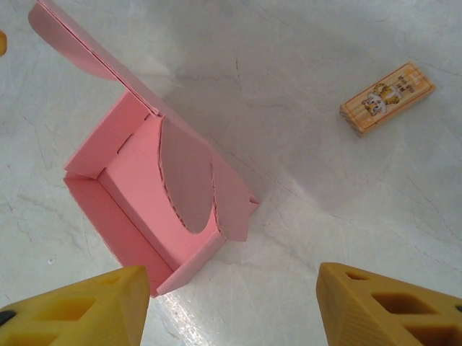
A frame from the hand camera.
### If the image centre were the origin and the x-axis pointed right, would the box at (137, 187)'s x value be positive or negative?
Negative.

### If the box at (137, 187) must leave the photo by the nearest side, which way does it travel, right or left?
Left.

